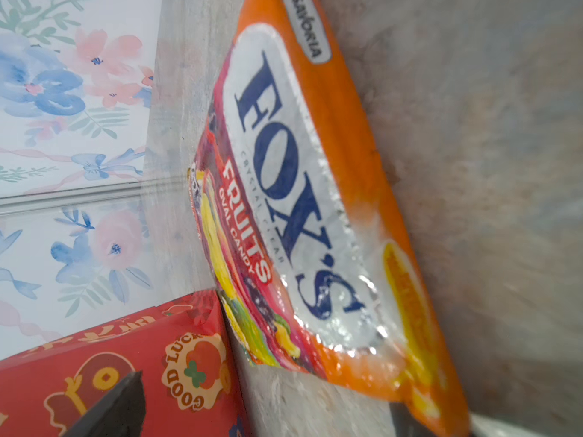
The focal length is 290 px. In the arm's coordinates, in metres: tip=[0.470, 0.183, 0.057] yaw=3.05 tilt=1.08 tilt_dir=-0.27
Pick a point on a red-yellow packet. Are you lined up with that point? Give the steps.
Red-yellow packet: pixel (326, 301)
Spot straight below the gripper: (309, 368)
Gap right in the picture ≈ 0.011 m
Gap up in the picture ≈ 0.033 m
Picture right, in the arm's axes = (cos(yaw), sin(yaw)) = (cos(3.05), sin(3.05)) = (-0.996, 0.091)
Picture up, in the arm's axes = (-sin(yaw), cos(yaw)) = (-0.091, -0.996)
Move = gap right · picture right + gap up · picture up = 0.011 · (-0.996, 0.091) + 0.033 · (-0.091, -0.996) = (-0.014, -0.032) m
Goal = tip + move = (0.470, 0.183) + (-0.014, -0.032) = (0.456, 0.151) m
Distance to move = √((-0.014)² + (-0.032)²) = 0.035 m
Lined up (within 0.02 m)? 0.035 ≥ 0.02, so no
